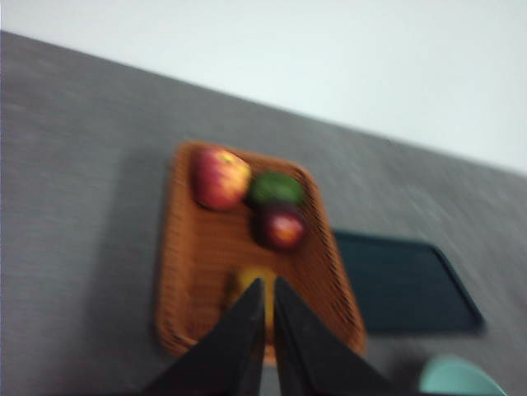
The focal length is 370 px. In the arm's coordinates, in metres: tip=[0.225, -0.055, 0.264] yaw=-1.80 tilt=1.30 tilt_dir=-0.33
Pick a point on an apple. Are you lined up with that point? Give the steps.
Apple: at (220, 173)
Where the gripper would land, going straight down: below the image
Gap right in the image: about -0.008 m
Gap up in the image: about 0.292 m
Image right, in the arm's axes = (cos(yaw), sin(yaw)) = (cos(-1.80), sin(-1.80)) = (-0.227, -0.974)
Image up, in the arm's axes = (-sin(yaw), cos(yaw)) = (0.974, -0.227)
Move = gap right * image right + gap up * image up = -0.008 * (-0.227, -0.974) + 0.292 * (0.974, -0.227) = (0.286, -0.058) m
Target = tip + move = (0.225, -0.055) + (0.286, -0.058) = (0.511, -0.113) m
Distance to move = sqrt(0.286^2 + (-0.058)^2) = 0.292 m
Lined up (within 0.02 m)? 0.292 >= 0.02, so no
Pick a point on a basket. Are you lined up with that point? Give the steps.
Basket: at (207, 242)
Where the gripper would land, going straight down: below the image
Gap right in the image: about 0.001 m
Gap up in the image: about 0.239 m
Image right, in the arm's axes = (cos(yaw), sin(yaw)) = (cos(-1.80), sin(-1.80)) = (-0.227, -0.974)
Image up, in the arm's axes = (-sin(yaw), cos(yaw)) = (0.974, -0.227)
Move = gap right * image right + gap up * image up = 0.001 * (-0.227, -0.974) + 0.239 * (0.974, -0.227) = (0.233, -0.055) m
Target = tip + move = (0.225, -0.055) + (0.233, -0.055) = (0.458, -0.110) m
Distance to move = sqrt(0.233^2 + (-0.055)^2) = 0.239 m
Lined up (within 0.02 m)? 0.239 >= 0.02, so no
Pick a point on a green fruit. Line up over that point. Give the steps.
Green fruit: at (272, 186)
Where the gripper would land, going straight down: below the image
Gap right in the image: about 0.062 m
Gap up in the image: about 0.318 m
Image right, in the arm's axes = (cos(yaw), sin(yaw)) = (cos(-1.80), sin(-1.80)) = (-0.227, -0.974)
Image up, in the arm's axes = (-sin(yaw), cos(yaw)) = (0.974, -0.227)
Move = gap right * image right + gap up * image up = 0.062 * (-0.227, -0.974) + 0.318 * (0.974, -0.227) = (0.296, -0.133) m
Target = tip + move = (0.225, -0.055) + (0.296, -0.133) = (0.521, -0.188) m
Distance to move = sqrt(0.296^2 + (-0.133)^2) = 0.325 m
Lined up before the move (within 0.02 m)? 0.325 >= 0.02, so no
